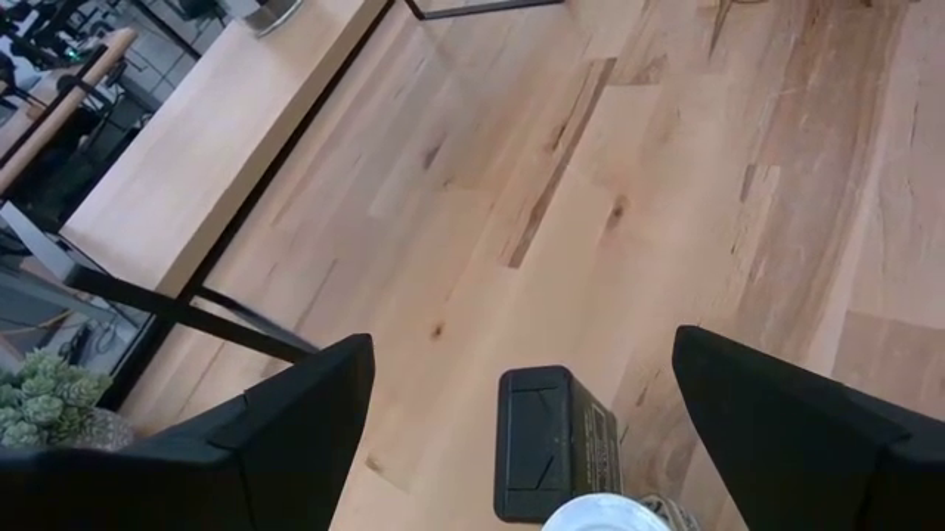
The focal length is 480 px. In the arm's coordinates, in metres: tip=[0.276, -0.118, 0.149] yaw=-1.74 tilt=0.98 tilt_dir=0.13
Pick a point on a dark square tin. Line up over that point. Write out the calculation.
Dark square tin: pixel (547, 441)
Where the gripper would land: (631, 469)
Error right in the image ≈ -0.018 m
Error up in the image ≈ -0.002 m
Image right, in the arm's axes = (cos(yaw), sin(yaw)) = (cos(-1.74), sin(-1.74)) = (-0.168, -0.986)
Image up, in the arm's axes = (-sin(yaw), cos(yaw)) = (0.986, -0.168)
Move = error right · image right + error up · image up = -0.018 · (-0.168, -0.986) + (-0.002) · (0.986, -0.168) = (0.001, 0.018) m
Target = tip + move = (0.276, -0.118) + (0.001, 0.018) = (0.277, -0.100) m
Distance to move = √(0.001² + 0.018²) = 0.018 m
Already lined up (within 0.02 m)? 0.018 < 0.02, so yes
